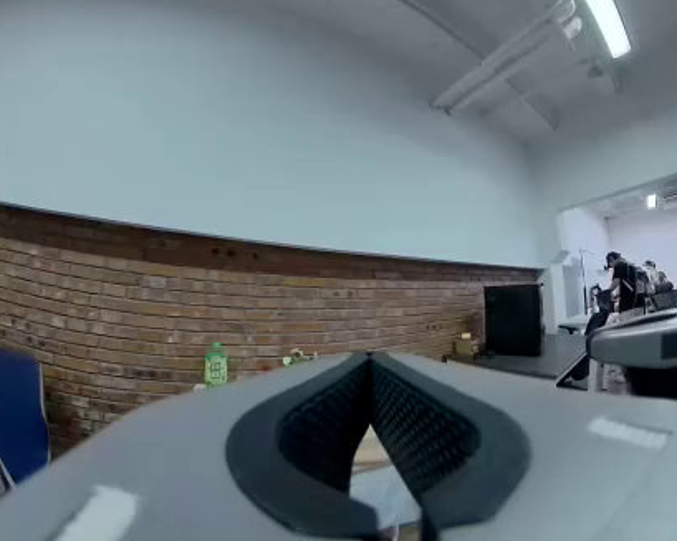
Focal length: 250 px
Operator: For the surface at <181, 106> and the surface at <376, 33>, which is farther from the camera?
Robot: surface at <376, 33>
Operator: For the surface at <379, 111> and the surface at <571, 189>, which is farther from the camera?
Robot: surface at <571, 189>
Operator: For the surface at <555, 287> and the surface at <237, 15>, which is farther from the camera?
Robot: surface at <555, 287>
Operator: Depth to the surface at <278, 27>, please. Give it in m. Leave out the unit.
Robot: 1.18
